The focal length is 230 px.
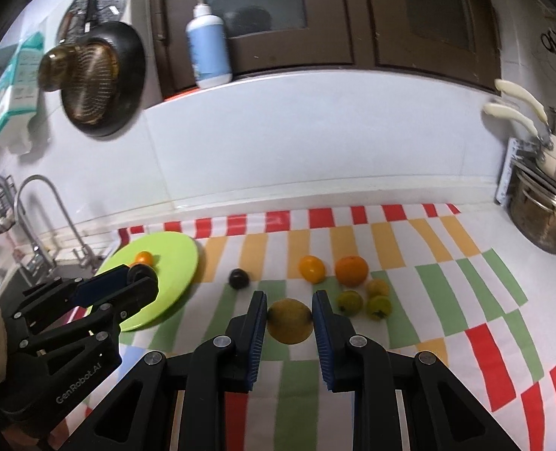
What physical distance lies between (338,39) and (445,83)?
203mm

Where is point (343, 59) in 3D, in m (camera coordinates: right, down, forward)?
(0.111, -0.297, 0.325)

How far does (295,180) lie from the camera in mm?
396

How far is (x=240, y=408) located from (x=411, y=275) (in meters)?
0.259

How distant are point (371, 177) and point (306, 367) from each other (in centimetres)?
32.4

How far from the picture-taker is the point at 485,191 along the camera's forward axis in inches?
14.21

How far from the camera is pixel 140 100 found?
30.3 centimetres

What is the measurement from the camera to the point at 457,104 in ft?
0.936

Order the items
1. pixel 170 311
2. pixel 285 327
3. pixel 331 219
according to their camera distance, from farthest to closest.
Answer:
1. pixel 331 219
2. pixel 170 311
3. pixel 285 327

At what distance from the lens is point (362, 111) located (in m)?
0.321

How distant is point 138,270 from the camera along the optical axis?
0.491 feet

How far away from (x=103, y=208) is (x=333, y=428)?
1.916 feet

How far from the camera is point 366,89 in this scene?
0.979 ft

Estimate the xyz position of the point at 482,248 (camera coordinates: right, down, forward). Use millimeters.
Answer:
(329, 34, 268)

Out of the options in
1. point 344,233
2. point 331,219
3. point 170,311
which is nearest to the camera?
point 170,311

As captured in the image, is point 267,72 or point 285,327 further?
point 267,72

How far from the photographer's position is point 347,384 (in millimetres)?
58

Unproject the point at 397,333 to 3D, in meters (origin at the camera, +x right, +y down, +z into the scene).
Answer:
(0.126, 0.115, 0.205)

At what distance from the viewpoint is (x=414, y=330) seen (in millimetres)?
202

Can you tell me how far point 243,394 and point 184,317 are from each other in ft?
0.424

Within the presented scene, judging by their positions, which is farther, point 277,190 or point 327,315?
point 277,190

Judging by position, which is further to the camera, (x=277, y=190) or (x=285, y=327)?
(x=277, y=190)

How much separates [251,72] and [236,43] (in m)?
0.067
